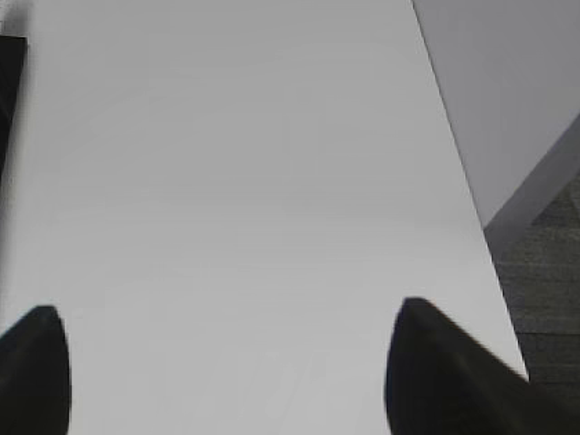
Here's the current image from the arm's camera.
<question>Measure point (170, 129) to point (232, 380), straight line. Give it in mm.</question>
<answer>A string stretched from point (170, 129) to point (232, 380) would measure 175 mm.</answer>
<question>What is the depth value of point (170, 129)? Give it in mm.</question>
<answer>Looking through the camera, point (170, 129) is about 441 mm away.</answer>
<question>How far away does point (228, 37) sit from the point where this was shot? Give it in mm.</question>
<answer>Point (228, 37) is at a depth of 504 mm.</answer>
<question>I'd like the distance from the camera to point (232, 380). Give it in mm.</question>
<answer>Measured from the camera, point (232, 380) is 353 mm away.</answer>
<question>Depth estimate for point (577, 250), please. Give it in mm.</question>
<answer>The camera's distance to point (577, 250) comes out to 1352 mm.</answer>
